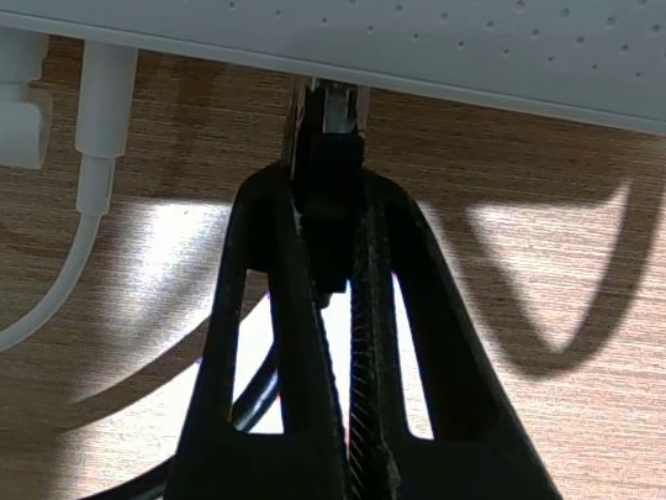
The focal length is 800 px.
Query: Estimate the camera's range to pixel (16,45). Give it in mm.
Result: 113 millimetres
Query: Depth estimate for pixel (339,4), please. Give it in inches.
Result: 4.1 inches
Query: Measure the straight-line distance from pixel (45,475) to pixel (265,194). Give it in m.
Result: 0.094 metres
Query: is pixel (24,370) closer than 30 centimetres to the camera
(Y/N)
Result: Y
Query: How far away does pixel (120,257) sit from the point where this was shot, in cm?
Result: 15.3 centimetres
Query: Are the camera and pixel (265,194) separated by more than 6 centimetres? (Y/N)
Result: Y
